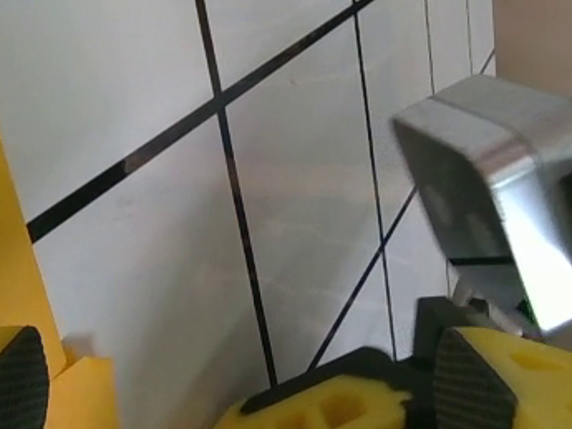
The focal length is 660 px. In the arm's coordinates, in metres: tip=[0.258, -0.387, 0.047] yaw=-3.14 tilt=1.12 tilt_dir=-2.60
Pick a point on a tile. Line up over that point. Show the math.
Tile: at (140, 267)
Where the gripper would land: (50, 319)
Error right in the image ≈ 0.026 m
Error up in the image ≈ 0.004 m
Image right, in the arm's axes = (cos(yaw), sin(yaw)) = (cos(-3.14), sin(-3.14)) = (-1.000, -0.002)
Image up, in the arm's axes = (-sin(yaw), cos(yaw)) = (0.002, -1.000)
Move = error right · image right + error up · image up = 0.026 · (-1.000, -0.002) + 0.004 · (0.002, -1.000) = (-0.026, -0.004) m
New position = tip + move = (0.258, -0.387) + (-0.026, -0.004) = (0.232, -0.391) m
Length of the move = √((-0.026)² + (-0.004)²) = 0.026 m
Lined up before moving (within 0.02 m)? 0.026 ≥ 0.02, so no
